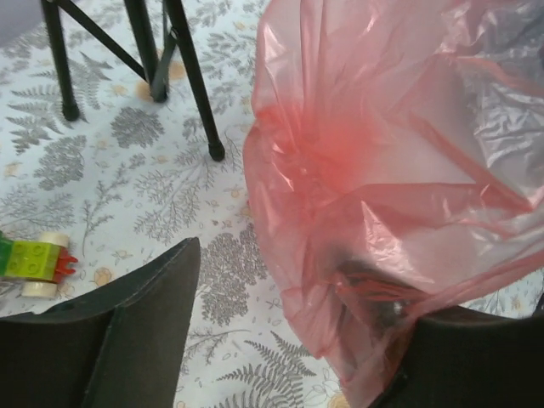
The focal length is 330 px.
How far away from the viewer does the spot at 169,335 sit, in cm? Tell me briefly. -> Approximately 9.7 cm.
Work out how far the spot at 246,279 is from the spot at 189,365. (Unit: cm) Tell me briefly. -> Roughly 10.0 cm in a straight line.
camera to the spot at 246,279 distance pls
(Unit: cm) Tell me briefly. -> About 35.5 cm from the camera.
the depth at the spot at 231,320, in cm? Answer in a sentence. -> It's about 33.9 cm away.
